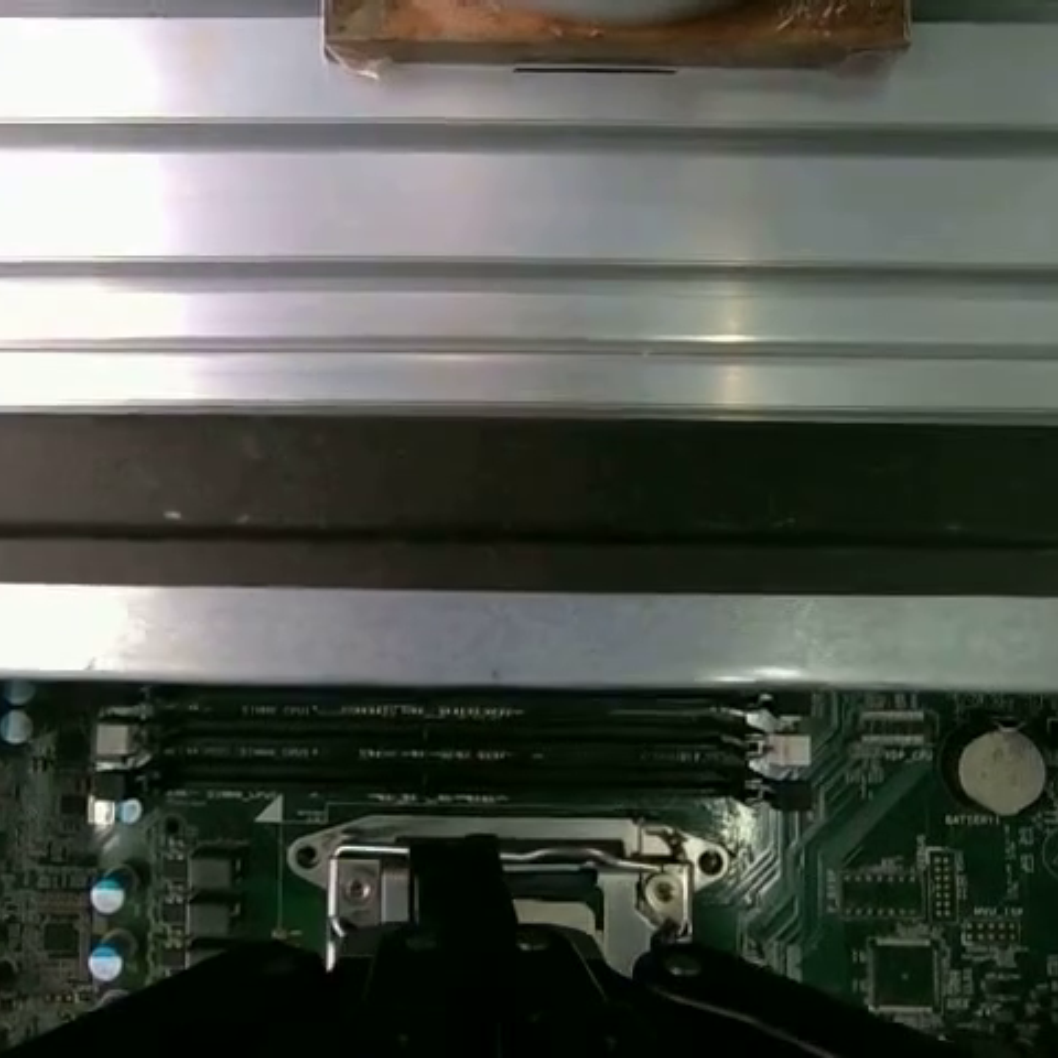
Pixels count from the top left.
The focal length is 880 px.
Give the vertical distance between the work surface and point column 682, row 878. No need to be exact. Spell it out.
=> four centimetres
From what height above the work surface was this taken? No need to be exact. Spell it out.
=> twenty-four centimetres
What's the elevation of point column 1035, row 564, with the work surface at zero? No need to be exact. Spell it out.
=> eighteen centimetres
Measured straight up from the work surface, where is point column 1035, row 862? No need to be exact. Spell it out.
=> four centimetres
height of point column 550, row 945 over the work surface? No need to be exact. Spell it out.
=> thirteen centimetres
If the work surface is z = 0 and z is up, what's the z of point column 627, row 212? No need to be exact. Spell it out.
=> zero centimetres
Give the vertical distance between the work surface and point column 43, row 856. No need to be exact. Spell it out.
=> four centimetres
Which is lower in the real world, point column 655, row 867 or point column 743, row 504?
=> point column 655, row 867
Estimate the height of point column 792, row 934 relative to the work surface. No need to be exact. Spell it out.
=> four centimetres
